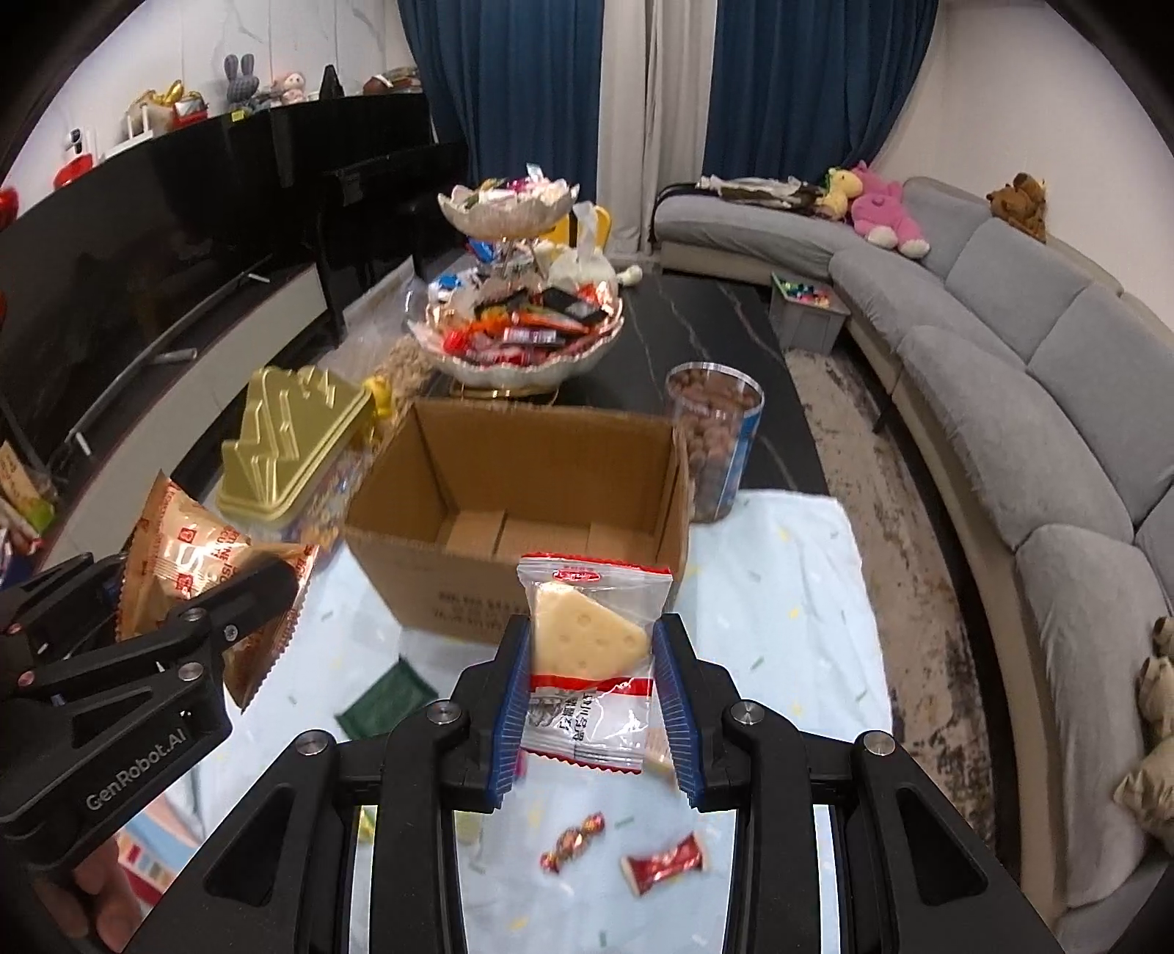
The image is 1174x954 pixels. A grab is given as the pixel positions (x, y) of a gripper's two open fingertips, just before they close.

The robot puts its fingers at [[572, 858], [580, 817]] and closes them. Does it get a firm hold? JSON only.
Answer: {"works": false, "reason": "slips"}

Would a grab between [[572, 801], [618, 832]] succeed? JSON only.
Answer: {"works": false, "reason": "slips"}

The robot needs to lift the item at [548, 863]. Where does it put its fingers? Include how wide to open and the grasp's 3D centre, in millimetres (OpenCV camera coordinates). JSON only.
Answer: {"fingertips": [[550, 826], [594, 859]], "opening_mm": 43, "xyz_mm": [-16, 248, 265]}

